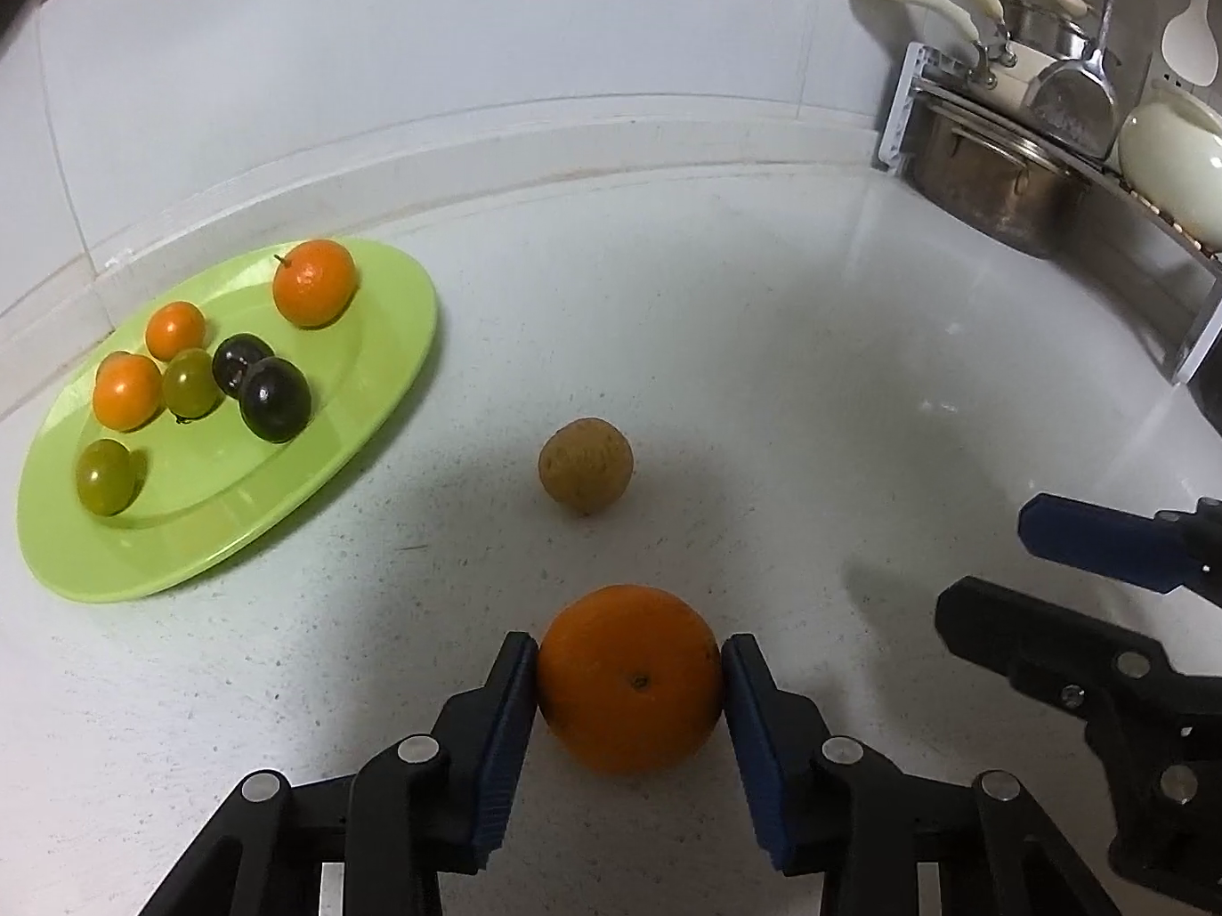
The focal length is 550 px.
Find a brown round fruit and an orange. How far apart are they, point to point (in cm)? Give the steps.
Brown round fruit: pixel (585, 466), depth ≈ 15.1 cm
Orange: pixel (629, 677), depth ≈ 10.0 cm
Difference in the image plane ≈ 4.5 cm
Depth difference = 15.1 − 10.0 = 5.1 cm
Straight-line distance = √(difference in the image plane² + depth difference²) = √(4.5² + 5.1²) = 6.8 cm
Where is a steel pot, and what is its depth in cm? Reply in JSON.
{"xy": [992, 173], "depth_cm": 36.0}
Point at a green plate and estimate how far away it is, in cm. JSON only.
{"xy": [369, 404], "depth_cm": 16.4}
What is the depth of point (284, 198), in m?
0.241
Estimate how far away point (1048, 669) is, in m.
0.077
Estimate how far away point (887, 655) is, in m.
0.143
